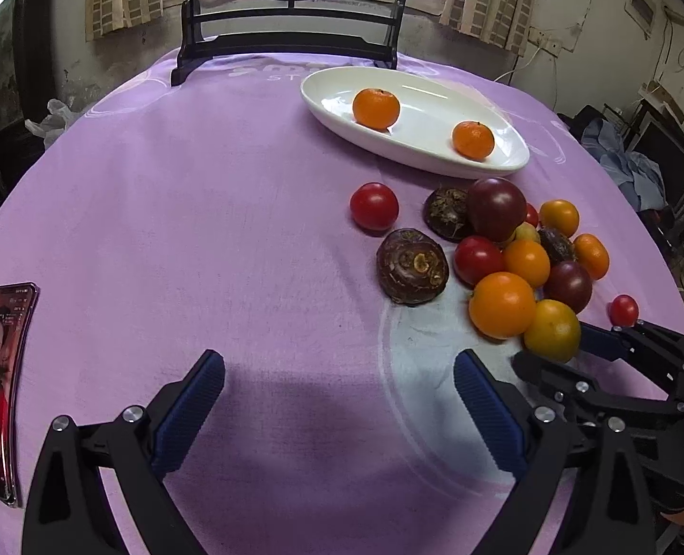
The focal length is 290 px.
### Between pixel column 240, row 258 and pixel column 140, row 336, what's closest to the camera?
Pixel column 140, row 336.

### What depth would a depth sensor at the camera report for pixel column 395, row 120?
25.3 cm.

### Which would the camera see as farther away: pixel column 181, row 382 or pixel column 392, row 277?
Pixel column 392, row 277.

